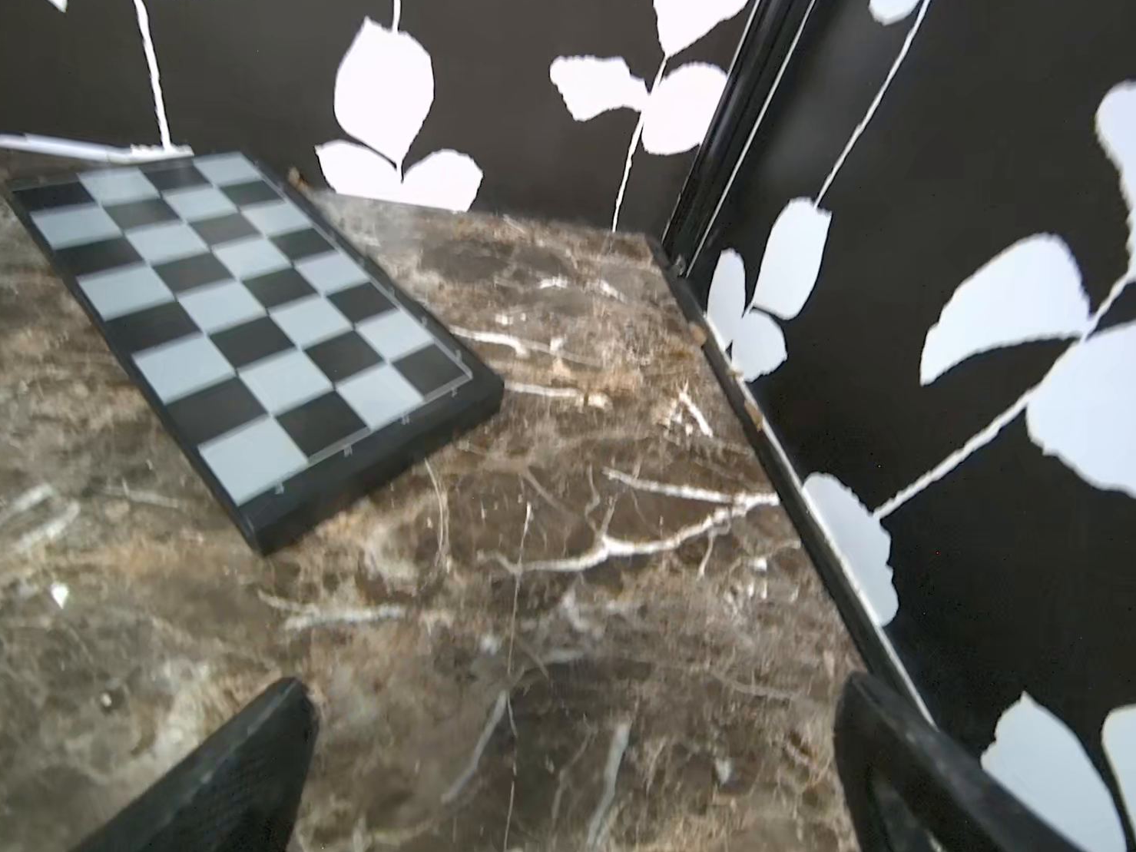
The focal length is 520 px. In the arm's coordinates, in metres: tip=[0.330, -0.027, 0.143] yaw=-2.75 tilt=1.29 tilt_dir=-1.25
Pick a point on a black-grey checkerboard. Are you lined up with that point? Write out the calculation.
Black-grey checkerboard: pixel (303, 379)
Spot straight below the gripper: (476, 844)
Offset right in the picture: about -0.115 m
Offset up in the picture: about 0.164 m
Picture right, in the arm's axes = (cos(yaw), sin(yaw)) = (cos(-2.75), sin(-2.75)) = (-0.924, -0.382)
Picture up, in the arm's axes = (-sin(yaw), cos(yaw)) = (0.382, -0.924)
Move = offset right * picture right + offset up * picture up = -0.115 * (-0.924, -0.382) + 0.164 * (0.382, -0.924) = (0.169, -0.108) m
Target = tip + move = (0.330, -0.027) + (0.169, -0.108) = (0.499, -0.135) m
Distance to move = sqrt(0.169^2 + (-0.108)^2) = 0.201 m
Lined up (within 0.02 m)? 0.201 >= 0.02, so no
